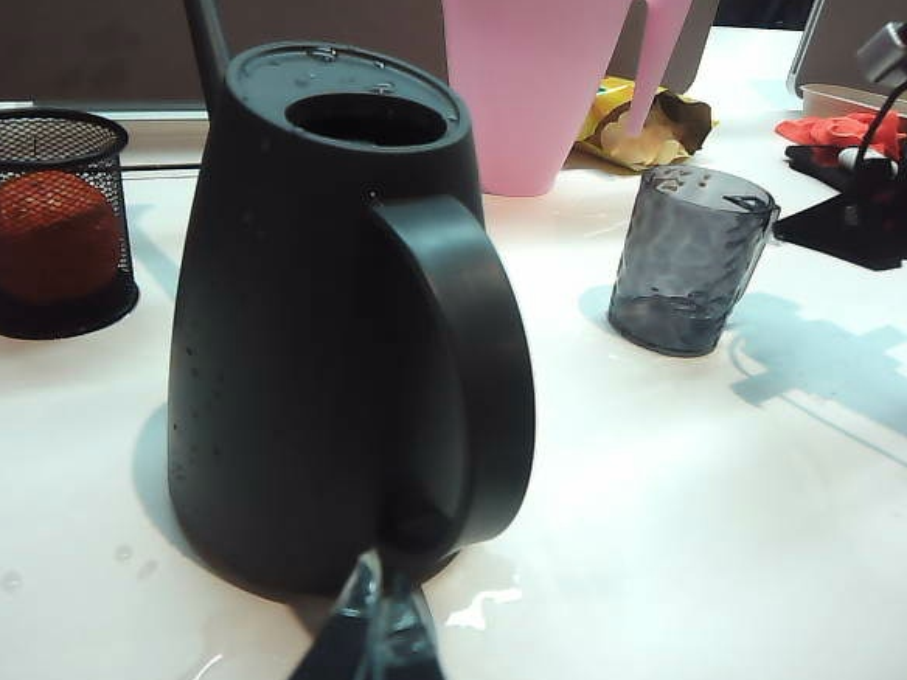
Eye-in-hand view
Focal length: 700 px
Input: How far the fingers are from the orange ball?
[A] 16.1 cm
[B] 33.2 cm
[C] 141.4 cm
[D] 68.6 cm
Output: B
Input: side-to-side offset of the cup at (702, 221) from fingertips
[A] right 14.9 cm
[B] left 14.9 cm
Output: A
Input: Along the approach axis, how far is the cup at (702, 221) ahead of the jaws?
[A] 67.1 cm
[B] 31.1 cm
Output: B
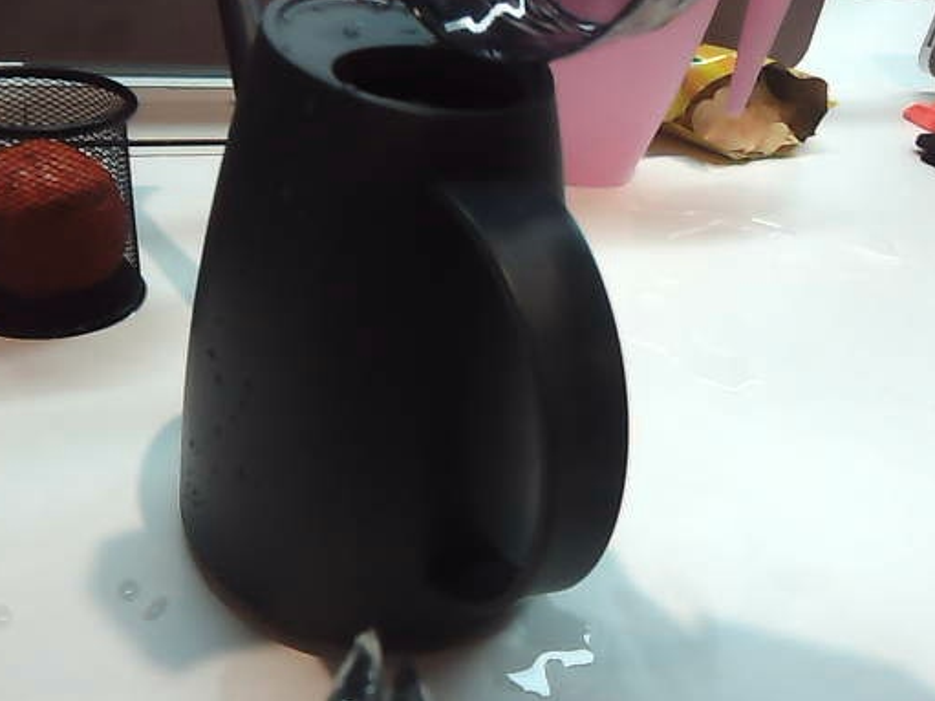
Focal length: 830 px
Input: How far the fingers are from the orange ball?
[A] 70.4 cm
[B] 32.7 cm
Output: B
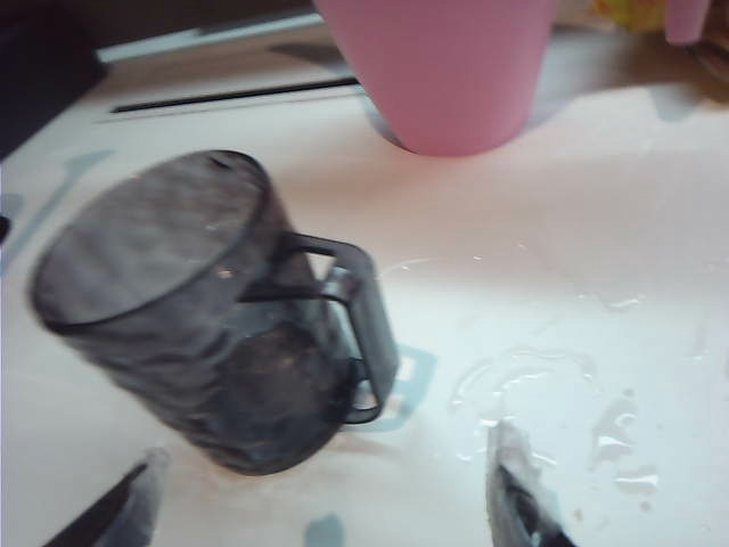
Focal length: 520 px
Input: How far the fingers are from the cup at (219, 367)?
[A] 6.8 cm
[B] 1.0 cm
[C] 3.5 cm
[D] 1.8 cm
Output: A
